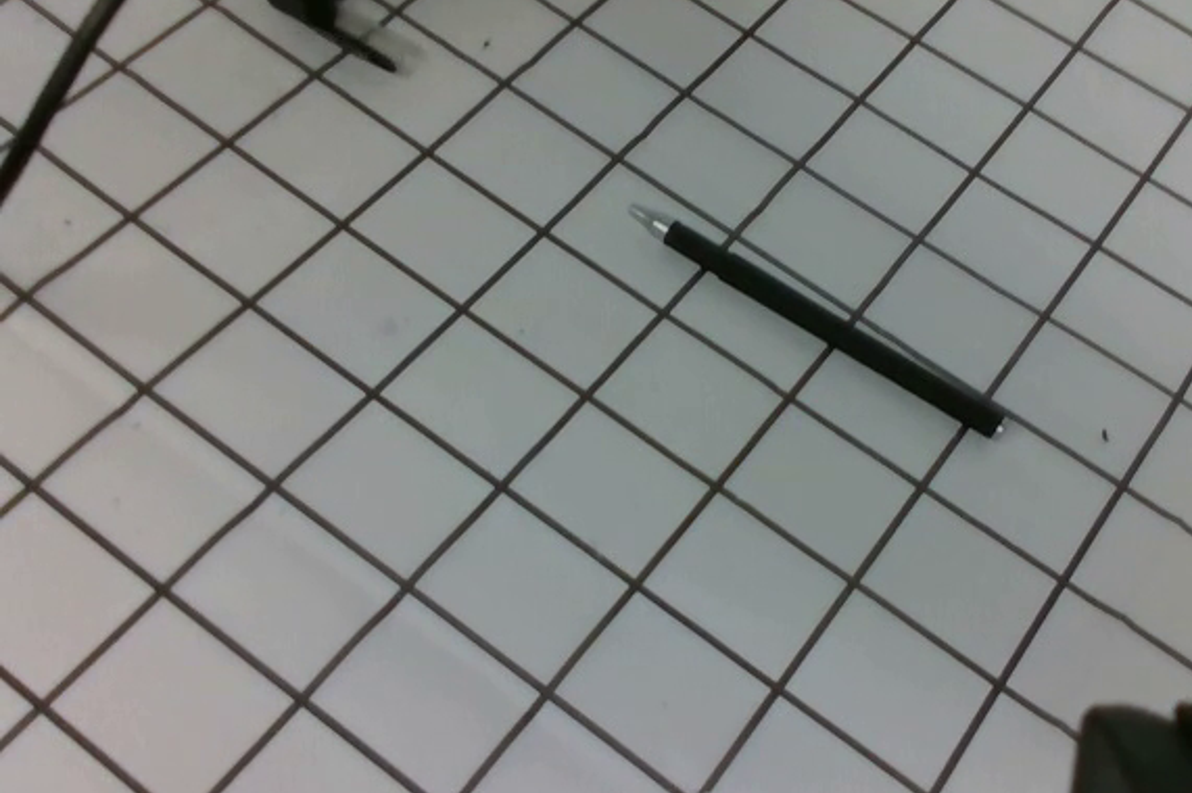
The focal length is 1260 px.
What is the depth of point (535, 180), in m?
0.43
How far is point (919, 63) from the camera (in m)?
0.47
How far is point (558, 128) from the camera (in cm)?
44.0
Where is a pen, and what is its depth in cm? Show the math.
Position in the image: (948, 395)
Edge pixels: (631, 208), (1001, 426)
Size in pixels = √((1001 − 631)² + (426 − 208)²) = 429 px
Real size ≈ 14.1 cm
Depth = focal length × real size ÷ size in pixels = 1260 × 14.1 ÷ 429 = 41.4 cm
